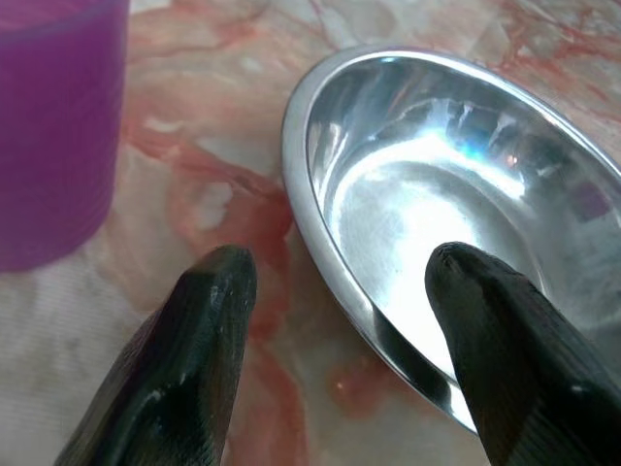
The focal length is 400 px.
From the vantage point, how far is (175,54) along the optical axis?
182 mm

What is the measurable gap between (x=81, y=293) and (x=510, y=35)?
0.39 meters

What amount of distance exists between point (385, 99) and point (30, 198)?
0.14m

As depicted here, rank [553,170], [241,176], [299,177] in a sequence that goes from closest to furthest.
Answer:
[299,177]
[241,176]
[553,170]

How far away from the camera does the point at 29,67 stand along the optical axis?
0.239 ft

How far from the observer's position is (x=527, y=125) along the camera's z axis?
0.630 ft

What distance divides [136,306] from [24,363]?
2.9 cm

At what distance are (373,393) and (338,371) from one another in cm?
1.3

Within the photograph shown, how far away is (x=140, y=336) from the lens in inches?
2.56

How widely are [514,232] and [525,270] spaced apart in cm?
2.1

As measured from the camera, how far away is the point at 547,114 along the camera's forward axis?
7.45 inches

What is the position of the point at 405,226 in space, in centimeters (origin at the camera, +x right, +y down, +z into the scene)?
(4.1, -0.4, 17.5)

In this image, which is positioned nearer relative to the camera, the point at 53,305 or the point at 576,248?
the point at 53,305

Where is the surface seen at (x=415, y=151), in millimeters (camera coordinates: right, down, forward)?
(51, -42, 196)

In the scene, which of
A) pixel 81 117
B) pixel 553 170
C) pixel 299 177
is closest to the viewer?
pixel 81 117

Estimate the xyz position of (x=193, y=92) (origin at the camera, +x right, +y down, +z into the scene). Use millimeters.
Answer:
(-53, -63, 172)

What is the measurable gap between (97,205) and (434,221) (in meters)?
0.14

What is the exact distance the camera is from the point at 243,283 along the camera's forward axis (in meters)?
0.09

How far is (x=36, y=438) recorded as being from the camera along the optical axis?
0.09 m

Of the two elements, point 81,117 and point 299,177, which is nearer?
point 81,117

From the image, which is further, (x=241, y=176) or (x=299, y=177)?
(x=241, y=176)

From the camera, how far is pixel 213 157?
0.510ft

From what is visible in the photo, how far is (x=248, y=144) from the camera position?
0.16 m
